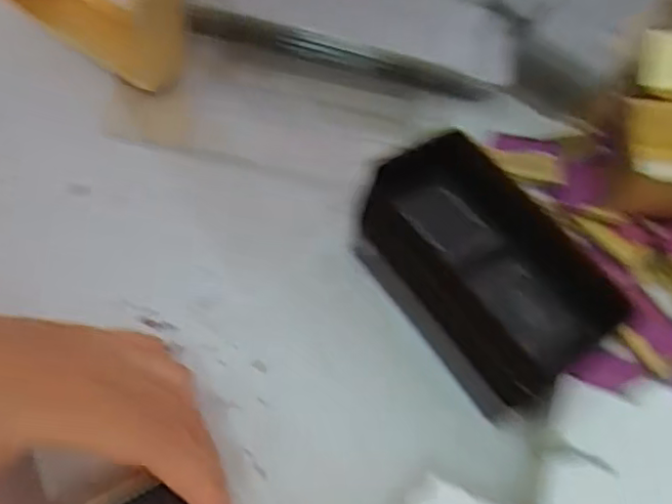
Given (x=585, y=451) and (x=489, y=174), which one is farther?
(x=489, y=174)

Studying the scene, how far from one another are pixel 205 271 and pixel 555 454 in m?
0.168

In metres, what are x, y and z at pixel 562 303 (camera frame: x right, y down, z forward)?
(0.095, 0.022, 0.276)

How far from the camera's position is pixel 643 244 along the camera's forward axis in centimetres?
34.4

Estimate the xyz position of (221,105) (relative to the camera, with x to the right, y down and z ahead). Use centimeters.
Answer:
(-6.3, -8.1, 36.1)

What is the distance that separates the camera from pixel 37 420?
19.8 cm

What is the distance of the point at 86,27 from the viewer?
1.231 feet

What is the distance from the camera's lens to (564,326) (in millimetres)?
271

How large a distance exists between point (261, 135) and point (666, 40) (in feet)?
0.716

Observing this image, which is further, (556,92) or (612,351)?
(556,92)

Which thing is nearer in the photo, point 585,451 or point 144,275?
point 585,451

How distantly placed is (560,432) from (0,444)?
202mm

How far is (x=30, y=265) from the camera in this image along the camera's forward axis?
0.290 metres

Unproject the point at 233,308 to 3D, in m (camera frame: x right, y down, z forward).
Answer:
(-0.046, 0.025, 0.293)

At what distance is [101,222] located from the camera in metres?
0.310

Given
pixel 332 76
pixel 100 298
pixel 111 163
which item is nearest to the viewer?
pixel 100 298

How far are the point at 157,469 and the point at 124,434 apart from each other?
1.5cm

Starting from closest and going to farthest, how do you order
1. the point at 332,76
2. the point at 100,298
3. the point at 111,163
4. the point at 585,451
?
the point at 585,451 → the point at 100,298 → the point at 111,163 → the point at 332,76

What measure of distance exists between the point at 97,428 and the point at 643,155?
12.66 inches

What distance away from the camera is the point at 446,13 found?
1.335ft

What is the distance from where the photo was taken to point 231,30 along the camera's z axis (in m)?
0.375

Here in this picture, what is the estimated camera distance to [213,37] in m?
0.382

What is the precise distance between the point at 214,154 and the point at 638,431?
23.1 cm
